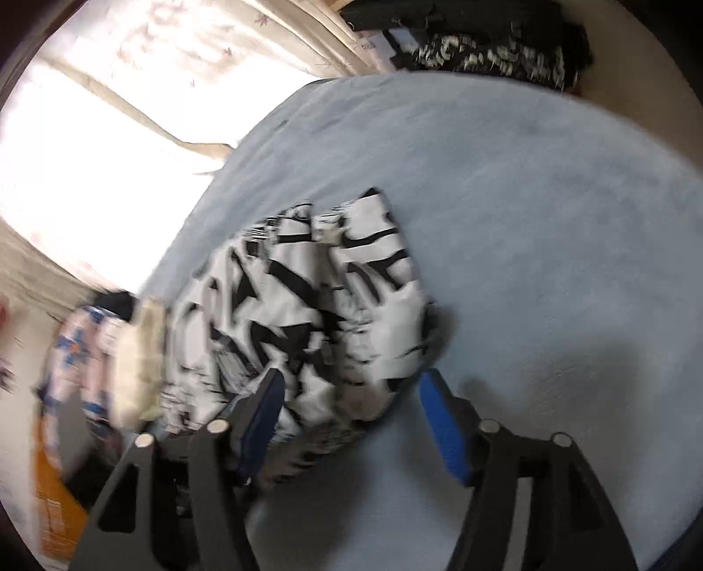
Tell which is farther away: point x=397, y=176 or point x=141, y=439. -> Point x=397, y=176
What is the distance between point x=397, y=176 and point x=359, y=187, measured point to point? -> 5.4 cm
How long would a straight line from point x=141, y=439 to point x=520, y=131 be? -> 36.0 cm
